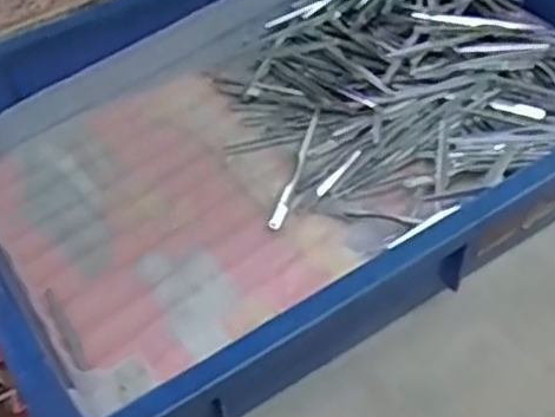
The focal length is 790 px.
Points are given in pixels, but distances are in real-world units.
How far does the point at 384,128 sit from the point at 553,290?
0.477 ft

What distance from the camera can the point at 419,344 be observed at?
41.8 centimetres

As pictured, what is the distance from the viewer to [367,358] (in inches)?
16.37

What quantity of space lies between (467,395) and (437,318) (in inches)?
1.87

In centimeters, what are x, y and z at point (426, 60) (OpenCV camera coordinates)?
(10.0, -9.9, 52.6)

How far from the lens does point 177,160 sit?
1.700 feet

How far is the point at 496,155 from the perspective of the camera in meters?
0.474

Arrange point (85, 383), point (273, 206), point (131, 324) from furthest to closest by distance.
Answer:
point (273, 206) > point (131, 324) > point (85, 383)

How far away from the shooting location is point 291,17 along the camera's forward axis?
0.565m

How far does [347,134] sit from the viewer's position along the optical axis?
0.510 m

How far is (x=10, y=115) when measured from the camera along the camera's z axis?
505mm

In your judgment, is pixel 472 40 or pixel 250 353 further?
pixel 472 40

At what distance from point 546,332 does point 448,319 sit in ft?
0.173

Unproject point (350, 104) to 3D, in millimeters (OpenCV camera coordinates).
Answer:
(48, -69, 520)

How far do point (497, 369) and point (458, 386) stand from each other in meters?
0.024

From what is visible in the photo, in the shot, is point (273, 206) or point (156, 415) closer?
point (156, 415)

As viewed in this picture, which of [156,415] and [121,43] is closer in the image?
[156,415]

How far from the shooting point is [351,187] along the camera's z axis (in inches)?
19.25

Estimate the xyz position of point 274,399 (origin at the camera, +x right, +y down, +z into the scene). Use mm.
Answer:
(-1, 99, 407)

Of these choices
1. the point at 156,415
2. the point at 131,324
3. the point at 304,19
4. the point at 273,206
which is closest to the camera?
the point at 156,415

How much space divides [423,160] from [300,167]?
3.09 inches

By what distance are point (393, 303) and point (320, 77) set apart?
0.195m

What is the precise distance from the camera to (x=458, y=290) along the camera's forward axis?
0.435 metres
